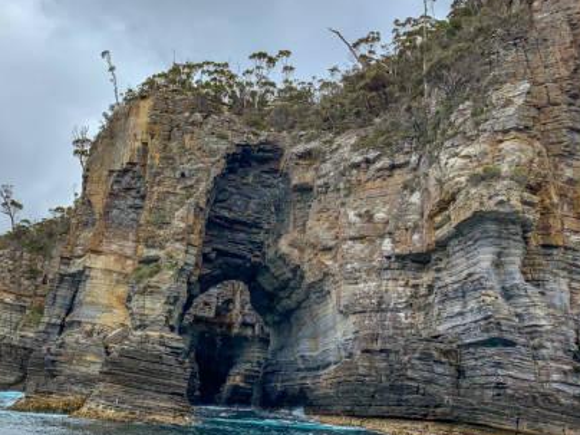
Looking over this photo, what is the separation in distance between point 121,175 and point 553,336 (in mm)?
31945

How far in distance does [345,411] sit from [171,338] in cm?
1140

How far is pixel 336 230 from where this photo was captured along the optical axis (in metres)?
47.3

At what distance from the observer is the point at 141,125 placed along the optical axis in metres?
51.1

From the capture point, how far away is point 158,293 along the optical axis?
143ft

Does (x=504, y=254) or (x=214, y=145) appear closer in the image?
(x=504, y=254)

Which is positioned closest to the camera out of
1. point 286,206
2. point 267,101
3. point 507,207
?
point 507,207

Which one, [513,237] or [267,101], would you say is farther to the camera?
[267,101]

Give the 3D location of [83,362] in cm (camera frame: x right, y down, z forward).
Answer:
(-1315, 927, 4180)

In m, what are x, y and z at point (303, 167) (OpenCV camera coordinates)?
(1.01, -3.85, 51.27)

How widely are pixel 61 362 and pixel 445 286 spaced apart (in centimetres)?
2417

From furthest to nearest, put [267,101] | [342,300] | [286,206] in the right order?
[267,101] → [286,206] → [342,300]

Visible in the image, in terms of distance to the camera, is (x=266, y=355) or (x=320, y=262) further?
(x=266, y=355)

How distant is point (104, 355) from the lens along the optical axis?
42.0 metres

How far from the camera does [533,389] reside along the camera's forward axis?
3237cm

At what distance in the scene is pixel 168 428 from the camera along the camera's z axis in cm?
3282

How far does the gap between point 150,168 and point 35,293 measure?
22344 millimetres

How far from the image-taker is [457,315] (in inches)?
1422

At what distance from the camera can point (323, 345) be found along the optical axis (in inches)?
1800

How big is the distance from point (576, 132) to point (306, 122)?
913 inches

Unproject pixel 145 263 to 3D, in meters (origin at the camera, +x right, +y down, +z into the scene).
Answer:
(-10.07, 3.21, 45.97)

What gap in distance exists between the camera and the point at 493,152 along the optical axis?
37.2 meters

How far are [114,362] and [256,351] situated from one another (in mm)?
27037
